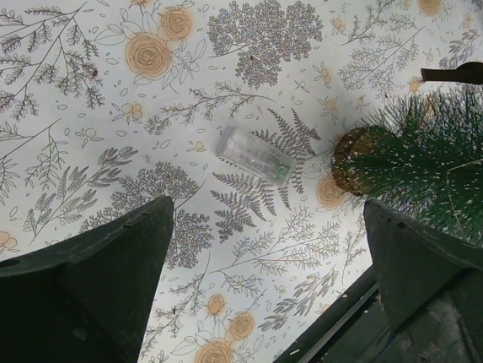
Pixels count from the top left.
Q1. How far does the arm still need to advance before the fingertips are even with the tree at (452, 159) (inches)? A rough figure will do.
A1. 2 in

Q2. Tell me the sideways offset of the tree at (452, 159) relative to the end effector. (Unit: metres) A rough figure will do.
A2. 0.11 m to the right

